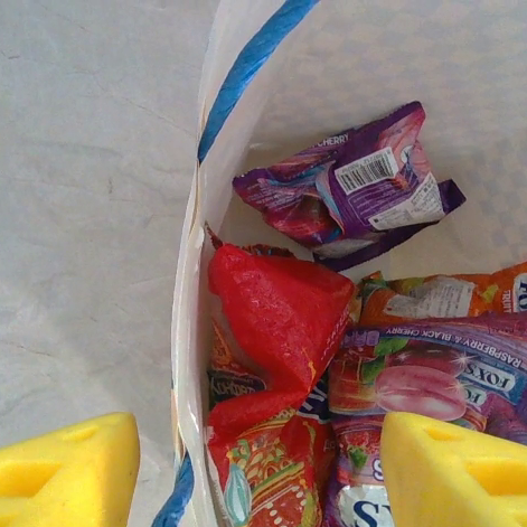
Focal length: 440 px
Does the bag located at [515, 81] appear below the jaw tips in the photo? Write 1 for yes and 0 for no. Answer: 0.
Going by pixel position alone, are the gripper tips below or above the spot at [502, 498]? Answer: Above.
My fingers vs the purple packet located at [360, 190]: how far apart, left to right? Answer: Right: 2.5 inches.
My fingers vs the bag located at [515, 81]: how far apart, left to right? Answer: Right: 4.7 inches.
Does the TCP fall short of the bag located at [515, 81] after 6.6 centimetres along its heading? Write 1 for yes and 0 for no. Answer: 1
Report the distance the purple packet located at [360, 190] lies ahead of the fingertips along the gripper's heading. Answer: 7.6 inches.
